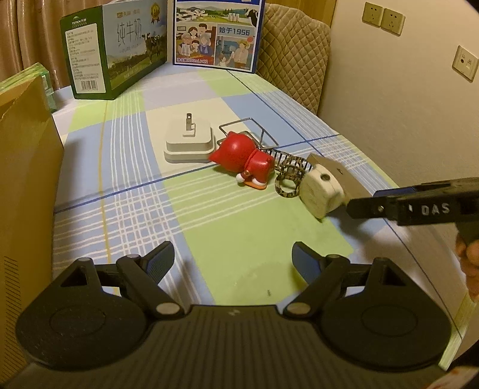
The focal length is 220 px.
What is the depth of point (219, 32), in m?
0.449
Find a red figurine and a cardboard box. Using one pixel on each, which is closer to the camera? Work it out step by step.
Red figurine: pixel (238, 154), depth ~ 24.3 cm
Cardboard box: pixel (113, 43), depth ~ 31.0 cm
Compare the depths: 24.3 < 31.0
Closer to the camera: red figurine
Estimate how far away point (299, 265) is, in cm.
12.4
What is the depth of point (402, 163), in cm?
64.9
